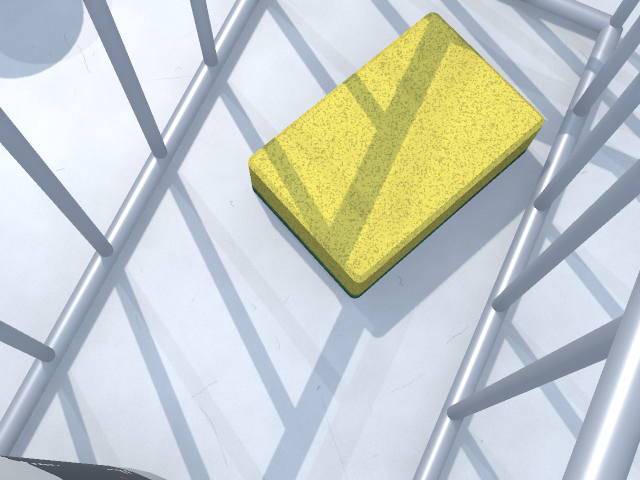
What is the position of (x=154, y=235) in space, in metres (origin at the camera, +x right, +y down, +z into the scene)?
(-0.070, -0.002, 0.360)

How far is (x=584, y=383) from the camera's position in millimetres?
346

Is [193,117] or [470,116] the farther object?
[193,117]

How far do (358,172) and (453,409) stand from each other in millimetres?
97

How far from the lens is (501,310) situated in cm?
34.0

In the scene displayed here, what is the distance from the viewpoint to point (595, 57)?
0.376m

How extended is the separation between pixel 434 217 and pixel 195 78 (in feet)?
0.398

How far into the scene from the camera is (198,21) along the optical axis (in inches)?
13.17

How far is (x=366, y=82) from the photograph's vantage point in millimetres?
346

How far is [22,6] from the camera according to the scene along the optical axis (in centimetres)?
38.8

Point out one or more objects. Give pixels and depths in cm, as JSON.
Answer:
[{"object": "sponge", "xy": [393, 153], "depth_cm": 33.8}]

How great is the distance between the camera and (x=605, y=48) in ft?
1.235

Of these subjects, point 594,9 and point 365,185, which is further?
point 594,9

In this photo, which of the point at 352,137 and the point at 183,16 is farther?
the point at 183,16

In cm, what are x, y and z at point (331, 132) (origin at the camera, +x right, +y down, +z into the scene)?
(0.5, -4.3, 34.0)

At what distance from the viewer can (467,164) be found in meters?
0.337

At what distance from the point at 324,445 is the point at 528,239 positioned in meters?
0.117

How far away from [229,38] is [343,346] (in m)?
0.143
